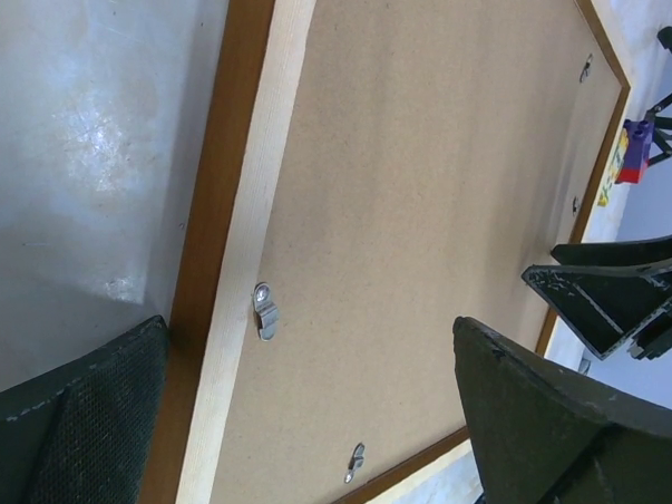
How far left or right should I steer the arm to line up with the small metal clip located at (266, 309)? Give it in mm.

left by 16 mm

how much further does the gripper need to advance to be level with the small metal clip located at (266, 309)
Give it in mm.

19 mm

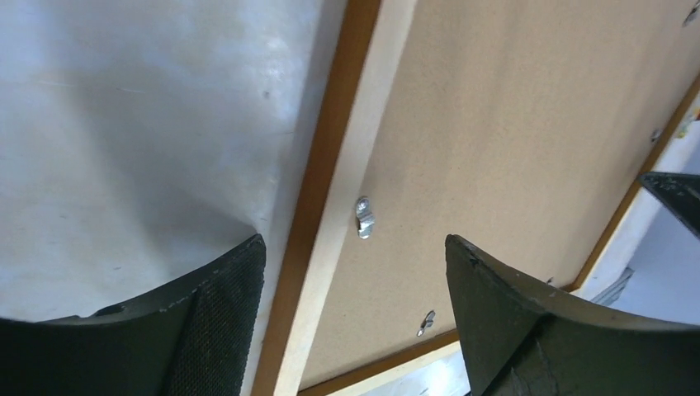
How far left or right should I steer the arm to line up with the small metal clip located at (363, 210)? Give it in mm.

right by 4 mm

how much further does the gripper need to advance to be level with the small metal clip located at (363, 210)
a) 23 mm b) 108 mm c) 50 mm d) 232 mm

a

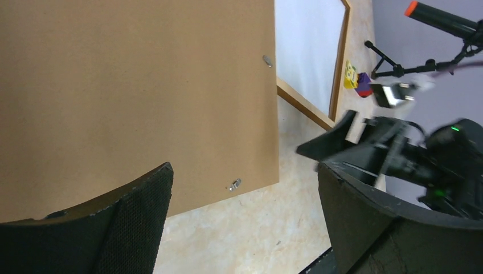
How far left or right should I steer the arm to line up with the board located at (138, 85)?
a) left by 115 mm b) right by 115 mm

a

how much further does the gripper need to advance to be level with the board located at (138, 85)
a) 219 mm b) 374 mm c) 129 mm d) 637 mm

c

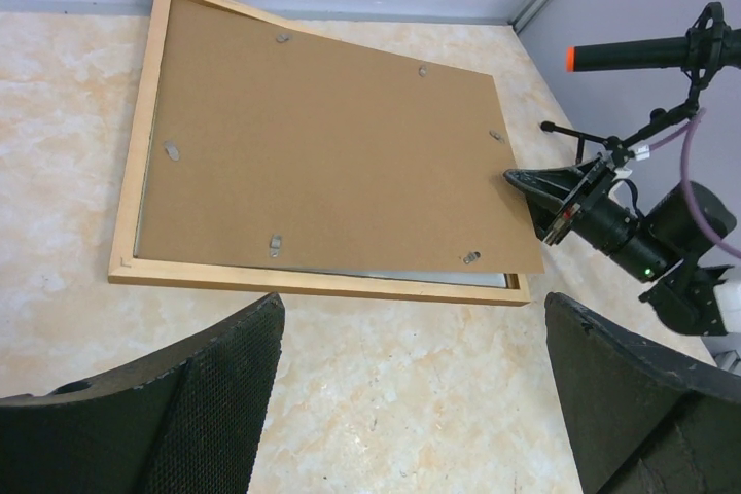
How far left or right should I steer the arm to line up with the small metal clip located at (275, 237)?
a) left by 129 mm b) right by 129 mm

a

how much further does the gripper need to advance to be level with the small metal clip located at (275, 237)
a) 189 mm b) 383 mm

a

